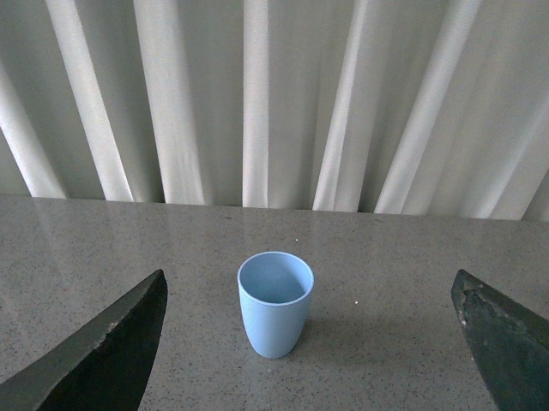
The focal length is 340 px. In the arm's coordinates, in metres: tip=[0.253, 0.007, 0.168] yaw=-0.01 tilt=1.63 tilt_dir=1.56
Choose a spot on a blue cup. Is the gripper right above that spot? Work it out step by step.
Blue cup: pixel (275, 278)
Going straight down, the gripper lands: below the image
Gap right in the image ≈ -0.001 m
Gap up in the image ≈ 0.233 m
Image right, in the arm's axes = (cos(yaw), sin(yaw)) = (cos(-0.01), sin(-0.01)) = (1.000, -0.010)
Image up, in the arm's axes = (-sin(yaw), cos(yaw)) = (0.010, 1.000)
Move = gap right · image right + gap up · image up = -0.001 · (1.000, -0.010) + 0.233 · (0.010, 1.000) = (0.001, 0.233) m
Target = tip + move = (0.253, 0.007) + (0.001, 0.233) = (0.254, 0.240) m
Length of the move = √(0.001² + 0.233²) = 0.233 m
Lined up (within 0.02 m)? 0.233 ≥ 0.02, so no
